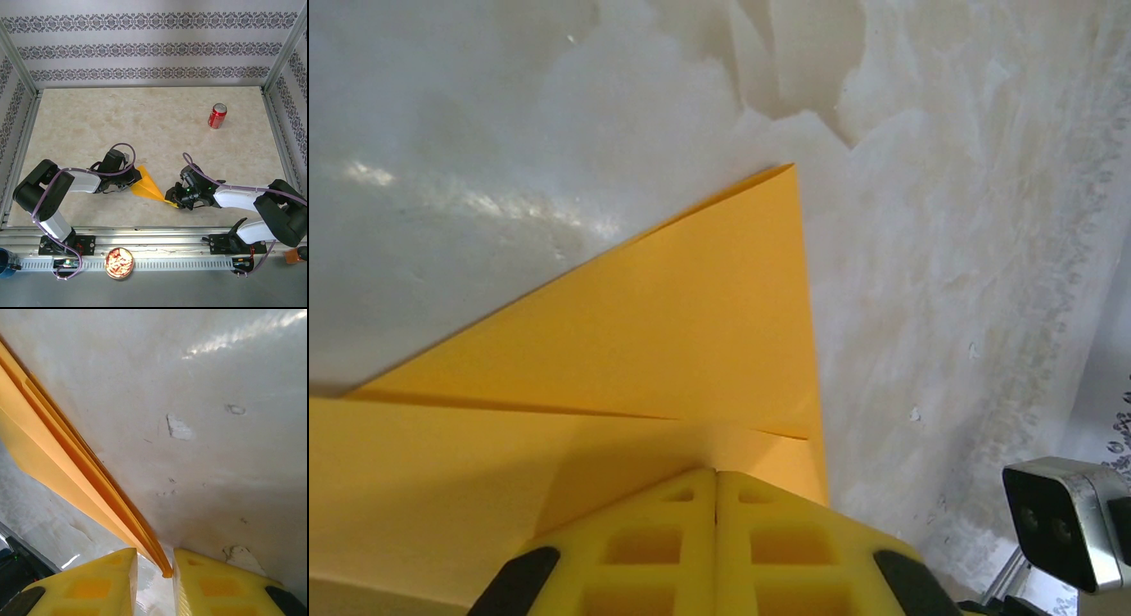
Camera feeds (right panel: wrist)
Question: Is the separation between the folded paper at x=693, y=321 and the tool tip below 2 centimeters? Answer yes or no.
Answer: No

